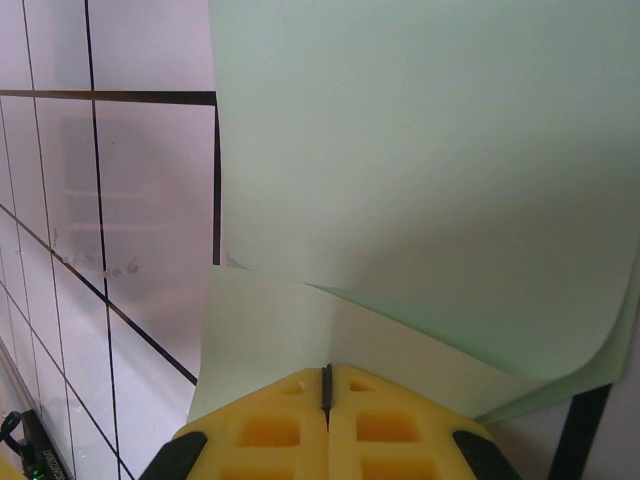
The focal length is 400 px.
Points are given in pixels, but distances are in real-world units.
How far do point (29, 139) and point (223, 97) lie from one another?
23.0 cm

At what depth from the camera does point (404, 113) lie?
0.07 m

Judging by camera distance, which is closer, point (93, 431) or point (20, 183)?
point (93, 431)

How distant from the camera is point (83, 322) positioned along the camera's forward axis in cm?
23.9

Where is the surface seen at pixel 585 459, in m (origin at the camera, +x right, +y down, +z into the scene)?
(0.041, 0.033, 0.061)

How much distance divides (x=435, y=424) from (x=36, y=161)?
11.57 inches

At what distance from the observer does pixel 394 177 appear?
7.6 cm

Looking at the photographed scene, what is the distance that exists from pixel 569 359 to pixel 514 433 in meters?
0.02

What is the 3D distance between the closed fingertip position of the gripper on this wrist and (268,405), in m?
0.02

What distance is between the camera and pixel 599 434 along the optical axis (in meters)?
0.06

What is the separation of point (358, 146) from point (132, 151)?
0.368ft

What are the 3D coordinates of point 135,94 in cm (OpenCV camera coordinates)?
(-6.9, -5.6, 14.6)

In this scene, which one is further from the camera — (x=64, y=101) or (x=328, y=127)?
(x=64, y=101)

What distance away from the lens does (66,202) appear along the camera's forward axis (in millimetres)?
226

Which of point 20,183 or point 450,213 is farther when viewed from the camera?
point 20,183

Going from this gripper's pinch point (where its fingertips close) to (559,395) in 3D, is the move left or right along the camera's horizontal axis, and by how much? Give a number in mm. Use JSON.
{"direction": "right", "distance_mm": 36}

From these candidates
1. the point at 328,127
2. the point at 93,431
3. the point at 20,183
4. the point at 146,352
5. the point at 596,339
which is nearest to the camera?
the point at 596,339

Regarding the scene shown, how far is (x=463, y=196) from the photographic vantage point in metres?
0.07

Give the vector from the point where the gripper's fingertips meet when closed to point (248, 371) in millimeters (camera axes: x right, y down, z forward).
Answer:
(-23, 3, 23)

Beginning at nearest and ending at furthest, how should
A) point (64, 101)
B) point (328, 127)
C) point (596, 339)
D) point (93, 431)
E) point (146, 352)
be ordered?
point (596, 339) < point (328, 127) < point (146, 352) < point (64, 101) < point (93, 431)

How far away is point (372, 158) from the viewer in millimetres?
79

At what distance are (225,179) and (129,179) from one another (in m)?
0.07

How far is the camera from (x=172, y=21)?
0.399ft

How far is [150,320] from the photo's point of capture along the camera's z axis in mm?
168

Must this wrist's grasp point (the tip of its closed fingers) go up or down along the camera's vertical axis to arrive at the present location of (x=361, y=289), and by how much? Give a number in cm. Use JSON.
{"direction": "up", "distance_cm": 2.5}

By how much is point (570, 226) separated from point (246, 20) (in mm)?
87

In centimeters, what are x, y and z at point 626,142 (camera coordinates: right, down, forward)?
(4.1, -1.3, 5.2)
